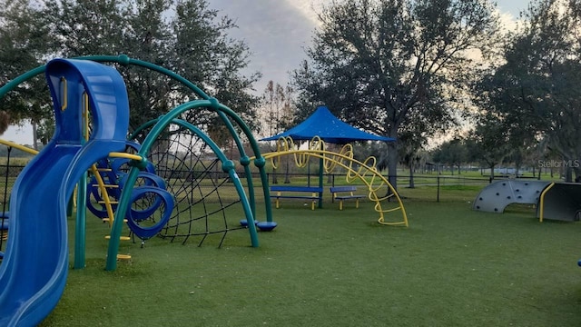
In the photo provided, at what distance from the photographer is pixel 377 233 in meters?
9.06

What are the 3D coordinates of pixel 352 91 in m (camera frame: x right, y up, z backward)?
(2.47, 2.86, -17.59)

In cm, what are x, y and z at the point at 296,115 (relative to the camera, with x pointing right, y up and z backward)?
(26, 209, -1941)

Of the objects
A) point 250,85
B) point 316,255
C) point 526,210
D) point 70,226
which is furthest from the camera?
point 250,85

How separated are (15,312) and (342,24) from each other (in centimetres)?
1611

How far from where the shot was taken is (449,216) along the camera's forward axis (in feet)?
40.1

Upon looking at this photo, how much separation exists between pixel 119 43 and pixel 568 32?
15488 mm

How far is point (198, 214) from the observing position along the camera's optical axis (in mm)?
12086

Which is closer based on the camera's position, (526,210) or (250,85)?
(526,210)

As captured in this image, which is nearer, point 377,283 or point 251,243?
point 377,283

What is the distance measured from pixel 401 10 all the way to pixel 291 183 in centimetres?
1849

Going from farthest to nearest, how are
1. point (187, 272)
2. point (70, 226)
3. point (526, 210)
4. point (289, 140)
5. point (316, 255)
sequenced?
point (526, 210)
point (289, 140)
point (70, 226)
point (316, 255)
point (187, 272)

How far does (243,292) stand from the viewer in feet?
15.6

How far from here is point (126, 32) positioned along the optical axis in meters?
16.0

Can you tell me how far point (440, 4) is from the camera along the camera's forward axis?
647 inches

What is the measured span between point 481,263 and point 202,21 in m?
14.0

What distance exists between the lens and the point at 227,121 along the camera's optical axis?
8.38 metres

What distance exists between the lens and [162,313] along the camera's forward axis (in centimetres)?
402

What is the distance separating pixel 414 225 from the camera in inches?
406

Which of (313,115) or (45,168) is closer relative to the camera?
(45,168)

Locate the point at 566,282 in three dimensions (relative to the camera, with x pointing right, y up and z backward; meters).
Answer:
(3.36, -1.46, -5.41)

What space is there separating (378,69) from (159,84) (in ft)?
26.5

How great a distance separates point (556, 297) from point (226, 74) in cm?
1441
